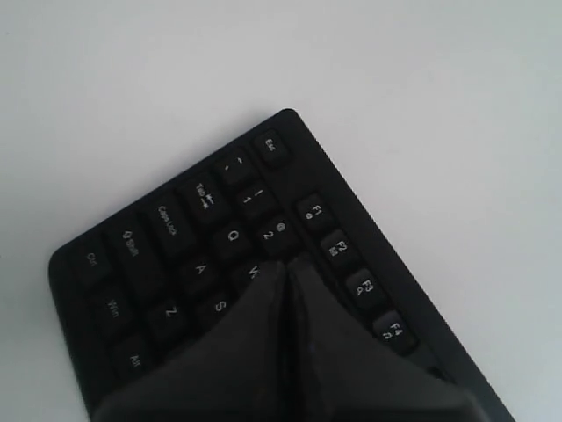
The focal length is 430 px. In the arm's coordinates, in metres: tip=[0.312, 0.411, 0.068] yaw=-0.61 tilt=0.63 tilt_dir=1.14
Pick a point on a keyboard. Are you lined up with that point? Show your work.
Keyboard: pixel (141, 285)
Where the gripper would land if lowered straight down: (302, 313)
Offset right in the picture ≈ -0.070 m
Offset up in the picture ≈ 0.011 m
Picture right, in the arm's axes = (cos(yaw), sin(yaw)) = (cos(-0.61), sin(-0.61)) = (0.820, -0.573)
Picture up, in the arm's axes = (-sin(yaw), cos(yaw)) = (0.573, 0.820)
Move = offset right × picture right + offset up × picture up = -0.070 × (0.820, -0.573) + 0.011 × (0.573, 0.820) = (-0.051, 0.049) m
Target = tip + move = (0.312, 0.411) + (-0.051, 0.049) = (0.261, 0.460) m
Length of the move = √((-0.051)² + 0.049²) = 0.071 m
Lined up (within 0.02 m)? 0.071 ≥ 0.02, so no
